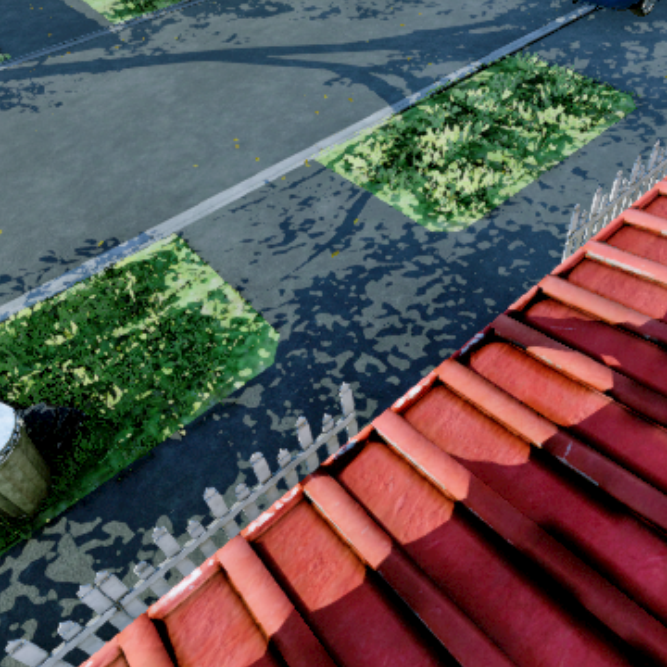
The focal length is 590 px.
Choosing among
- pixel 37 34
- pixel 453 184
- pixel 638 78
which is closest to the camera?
pixel 453 184

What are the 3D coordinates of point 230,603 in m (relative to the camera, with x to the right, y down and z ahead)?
(-0.21, 0.57, 1.41)

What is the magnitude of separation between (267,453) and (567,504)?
4.53 m

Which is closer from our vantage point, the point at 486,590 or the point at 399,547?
the point at 486,590

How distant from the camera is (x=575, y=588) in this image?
120 cm

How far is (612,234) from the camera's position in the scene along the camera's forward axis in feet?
6.45

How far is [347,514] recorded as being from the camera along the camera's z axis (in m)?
1.46

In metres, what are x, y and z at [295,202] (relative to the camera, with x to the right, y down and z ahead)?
(-0.50, -1.81, 8.01)

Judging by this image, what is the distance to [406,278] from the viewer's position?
6.79m

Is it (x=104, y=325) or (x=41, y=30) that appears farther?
(x=41, y=30)

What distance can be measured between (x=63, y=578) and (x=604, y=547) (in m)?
5.02

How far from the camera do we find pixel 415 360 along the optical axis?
20.0 ft

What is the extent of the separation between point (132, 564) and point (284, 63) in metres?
8.76

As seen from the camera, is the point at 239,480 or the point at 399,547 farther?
the point at 239,480

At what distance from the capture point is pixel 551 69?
9.37 metres

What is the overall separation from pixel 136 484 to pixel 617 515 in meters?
5.04

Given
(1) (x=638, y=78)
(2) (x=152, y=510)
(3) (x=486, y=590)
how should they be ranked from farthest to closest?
1. (1) (x=638, y=78)
2. (2) (x=152, y=510)
3. (3) (x=486, y=590)

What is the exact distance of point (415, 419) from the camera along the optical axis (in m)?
1.63

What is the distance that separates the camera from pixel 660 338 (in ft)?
5.14

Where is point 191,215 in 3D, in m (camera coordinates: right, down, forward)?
(-1.90, -1.64, 8.18)

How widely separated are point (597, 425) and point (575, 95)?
9.08 m

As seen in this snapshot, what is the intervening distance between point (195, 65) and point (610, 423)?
447 inches

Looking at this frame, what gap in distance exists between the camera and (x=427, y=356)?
6.09 meters
